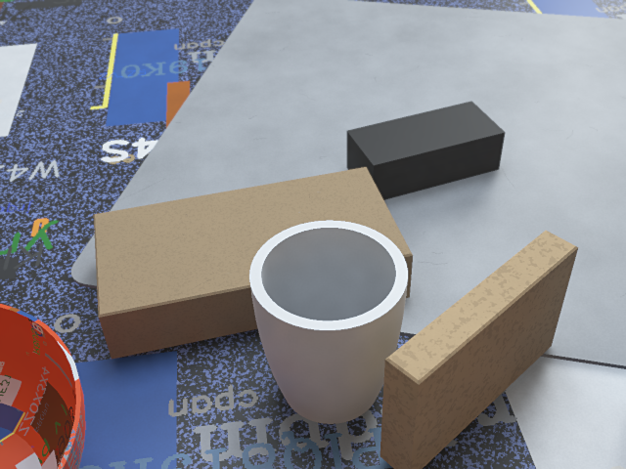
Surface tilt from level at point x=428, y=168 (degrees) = 90
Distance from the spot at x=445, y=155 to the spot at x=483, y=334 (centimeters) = 16.0
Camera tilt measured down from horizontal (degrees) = 41
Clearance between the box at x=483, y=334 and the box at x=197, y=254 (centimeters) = 4.7
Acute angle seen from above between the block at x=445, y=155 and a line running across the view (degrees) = 21
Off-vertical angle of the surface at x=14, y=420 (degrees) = 44
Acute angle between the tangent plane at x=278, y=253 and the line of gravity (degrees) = 1
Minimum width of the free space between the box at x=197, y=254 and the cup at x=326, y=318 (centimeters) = 0.9
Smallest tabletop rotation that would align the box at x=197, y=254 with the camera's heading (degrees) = 77
